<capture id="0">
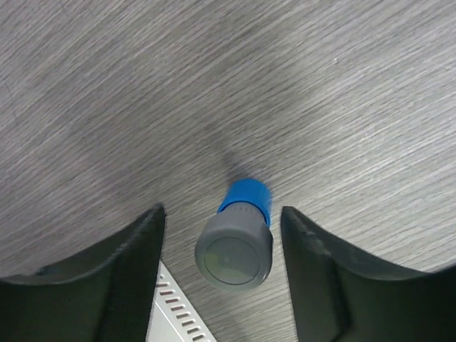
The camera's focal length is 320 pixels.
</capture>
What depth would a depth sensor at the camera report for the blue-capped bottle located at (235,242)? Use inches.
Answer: 4.9 in
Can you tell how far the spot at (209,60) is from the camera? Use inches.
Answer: 6.7 in
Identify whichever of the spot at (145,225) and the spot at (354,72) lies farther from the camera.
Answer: The spot at (354,72)
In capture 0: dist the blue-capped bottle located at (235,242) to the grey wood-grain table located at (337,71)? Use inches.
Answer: 4.0 in
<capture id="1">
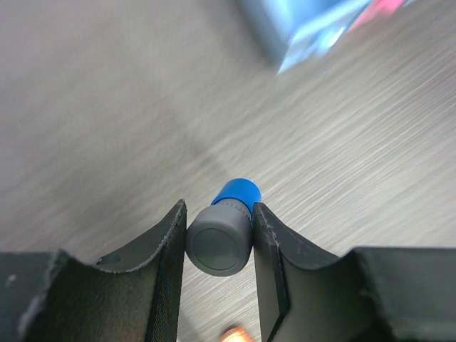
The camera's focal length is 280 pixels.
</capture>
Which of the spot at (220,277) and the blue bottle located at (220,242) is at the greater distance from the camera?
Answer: The spot at (220,277)
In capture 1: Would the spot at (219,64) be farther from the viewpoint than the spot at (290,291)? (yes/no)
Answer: Yes
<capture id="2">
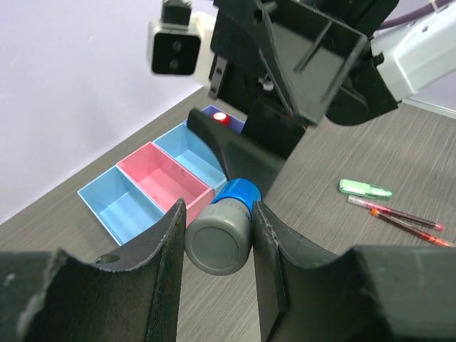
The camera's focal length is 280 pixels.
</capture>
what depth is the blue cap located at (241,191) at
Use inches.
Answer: 6.4 in
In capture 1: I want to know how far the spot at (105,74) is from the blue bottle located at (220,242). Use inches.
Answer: 9.0 in
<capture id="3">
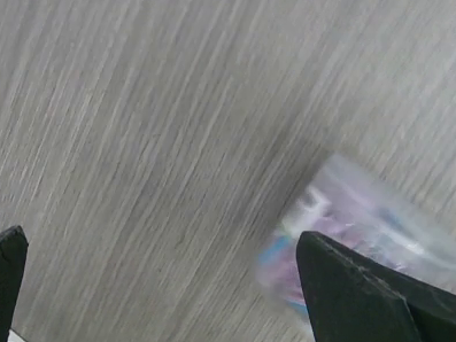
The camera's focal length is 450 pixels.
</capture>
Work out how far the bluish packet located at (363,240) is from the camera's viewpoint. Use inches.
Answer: 8.1 in
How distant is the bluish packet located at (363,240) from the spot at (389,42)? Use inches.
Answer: 3.3 in
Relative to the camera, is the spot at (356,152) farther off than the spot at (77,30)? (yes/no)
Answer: No
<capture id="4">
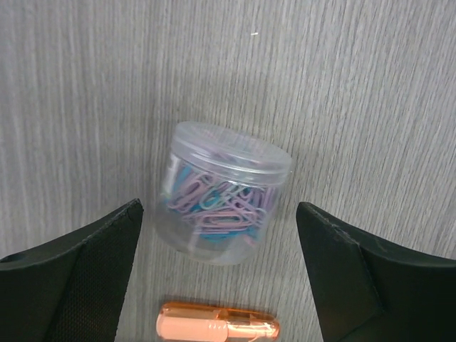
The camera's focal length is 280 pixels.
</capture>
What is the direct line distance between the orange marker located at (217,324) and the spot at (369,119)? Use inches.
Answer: 6.5 in
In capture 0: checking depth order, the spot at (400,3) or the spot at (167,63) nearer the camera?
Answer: The spot at (400,3)
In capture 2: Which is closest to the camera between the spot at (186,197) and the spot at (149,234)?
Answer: The spot at (149,234)
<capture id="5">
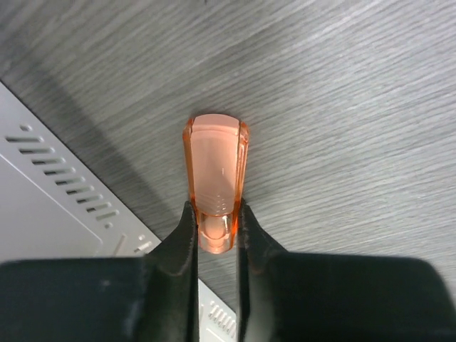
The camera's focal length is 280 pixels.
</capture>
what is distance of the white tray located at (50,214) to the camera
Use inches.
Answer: 4.7 in
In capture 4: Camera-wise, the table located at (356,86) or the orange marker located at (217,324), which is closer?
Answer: The table
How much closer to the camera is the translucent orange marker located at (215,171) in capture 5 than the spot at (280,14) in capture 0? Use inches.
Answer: 1.4 in
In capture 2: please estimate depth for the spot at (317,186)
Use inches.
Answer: 19.7 in
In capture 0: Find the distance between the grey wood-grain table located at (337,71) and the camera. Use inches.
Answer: 6.3 in
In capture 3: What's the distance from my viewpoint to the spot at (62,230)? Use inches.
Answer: 9.8 in
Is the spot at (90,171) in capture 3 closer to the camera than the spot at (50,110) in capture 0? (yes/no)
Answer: No
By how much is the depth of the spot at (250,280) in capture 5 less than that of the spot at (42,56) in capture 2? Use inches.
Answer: 14.9 in
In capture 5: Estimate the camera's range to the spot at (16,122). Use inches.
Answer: 4.7 in
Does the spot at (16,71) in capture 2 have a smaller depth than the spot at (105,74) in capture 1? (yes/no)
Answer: No
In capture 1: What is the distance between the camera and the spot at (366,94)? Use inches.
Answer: 10.9 in
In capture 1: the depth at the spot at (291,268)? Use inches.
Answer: 2.6 in
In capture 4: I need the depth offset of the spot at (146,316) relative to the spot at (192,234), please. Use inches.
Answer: 2.8 in
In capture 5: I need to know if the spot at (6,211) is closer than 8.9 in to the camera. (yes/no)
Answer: Yes
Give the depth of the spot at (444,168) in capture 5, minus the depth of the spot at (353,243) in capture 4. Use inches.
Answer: 1.4 in
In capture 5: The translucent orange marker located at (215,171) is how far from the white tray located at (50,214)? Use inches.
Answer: 2.9 in
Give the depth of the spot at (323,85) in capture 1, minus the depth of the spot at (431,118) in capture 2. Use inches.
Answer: -12.7 in
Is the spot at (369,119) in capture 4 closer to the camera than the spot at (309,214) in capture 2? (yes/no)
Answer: Yes
